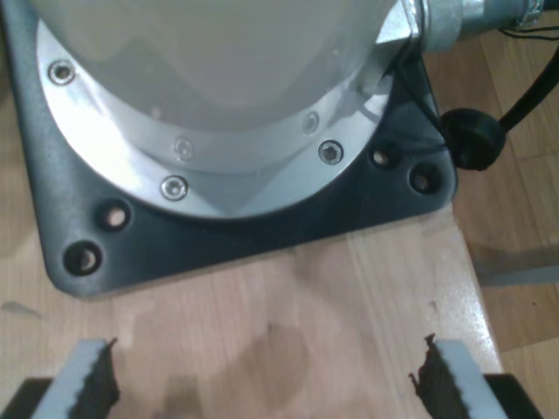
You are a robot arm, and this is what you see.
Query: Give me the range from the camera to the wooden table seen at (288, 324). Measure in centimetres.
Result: 18.9cm
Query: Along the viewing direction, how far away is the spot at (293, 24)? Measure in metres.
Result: 0.104m
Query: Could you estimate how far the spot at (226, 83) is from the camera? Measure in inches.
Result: 4.5in
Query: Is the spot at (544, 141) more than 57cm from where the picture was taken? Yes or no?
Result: yes
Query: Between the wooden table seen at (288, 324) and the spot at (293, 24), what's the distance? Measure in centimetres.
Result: 11.4cm
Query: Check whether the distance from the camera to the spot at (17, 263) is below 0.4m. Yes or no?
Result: yes
